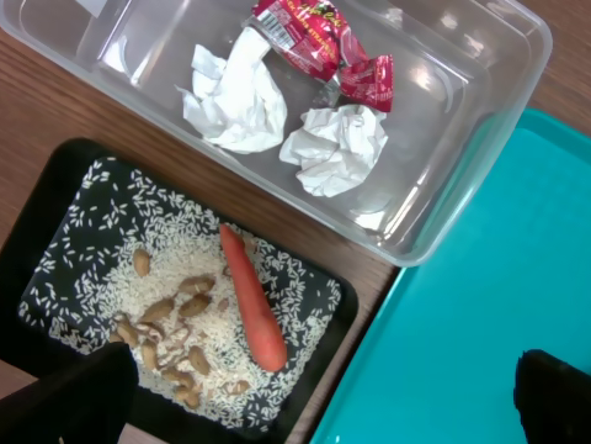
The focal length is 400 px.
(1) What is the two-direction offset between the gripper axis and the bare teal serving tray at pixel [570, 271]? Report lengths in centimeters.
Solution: right: 22cm and down: 13cm
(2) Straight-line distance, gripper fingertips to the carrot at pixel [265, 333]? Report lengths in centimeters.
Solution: 25cm
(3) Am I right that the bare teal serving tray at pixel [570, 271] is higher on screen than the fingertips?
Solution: yes
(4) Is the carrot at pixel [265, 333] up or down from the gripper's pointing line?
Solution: down
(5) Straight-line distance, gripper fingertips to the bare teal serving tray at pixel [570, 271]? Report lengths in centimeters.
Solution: 35cm
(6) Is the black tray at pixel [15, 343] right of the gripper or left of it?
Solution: left
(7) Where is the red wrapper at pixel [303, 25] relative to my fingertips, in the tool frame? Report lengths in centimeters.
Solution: left: 2cm, up: 7cm and forward: 28cm
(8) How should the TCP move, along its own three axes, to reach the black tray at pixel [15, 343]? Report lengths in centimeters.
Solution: left: 27cm, down: 17cm and forward: 19cm
